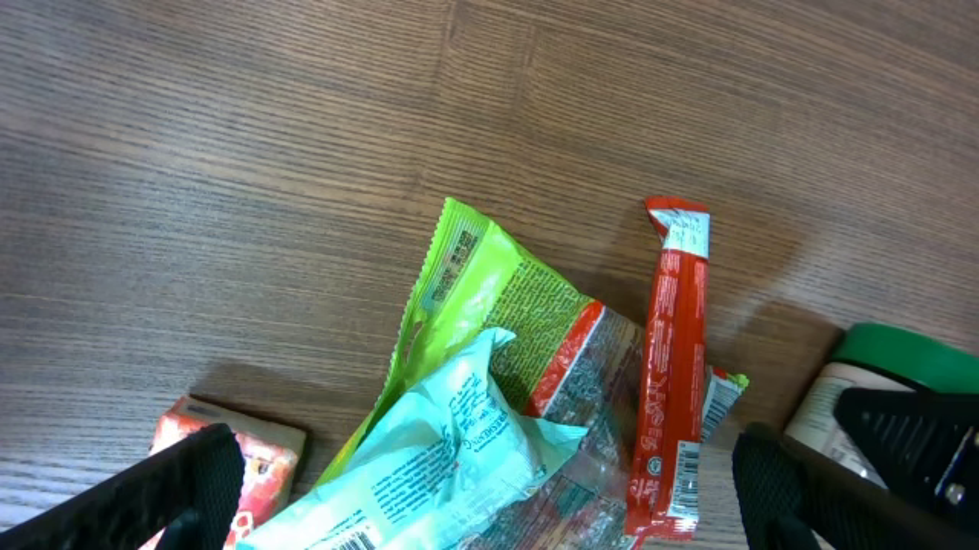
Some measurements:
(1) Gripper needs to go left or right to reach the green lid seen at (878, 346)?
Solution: Right
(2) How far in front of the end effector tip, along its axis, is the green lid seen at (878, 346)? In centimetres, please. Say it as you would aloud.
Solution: Thirteen centimetres
